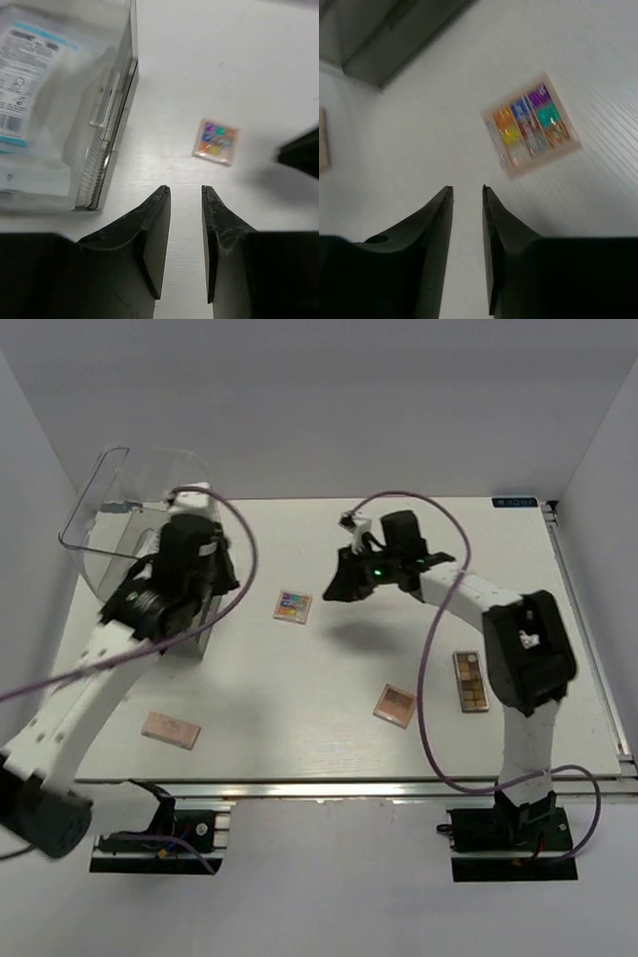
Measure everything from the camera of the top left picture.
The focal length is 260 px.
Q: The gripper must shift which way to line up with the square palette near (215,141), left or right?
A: Right
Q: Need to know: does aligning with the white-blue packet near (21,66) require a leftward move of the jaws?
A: Yes
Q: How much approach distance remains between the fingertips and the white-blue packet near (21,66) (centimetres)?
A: 14 cm
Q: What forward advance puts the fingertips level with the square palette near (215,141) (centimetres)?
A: 24 cm
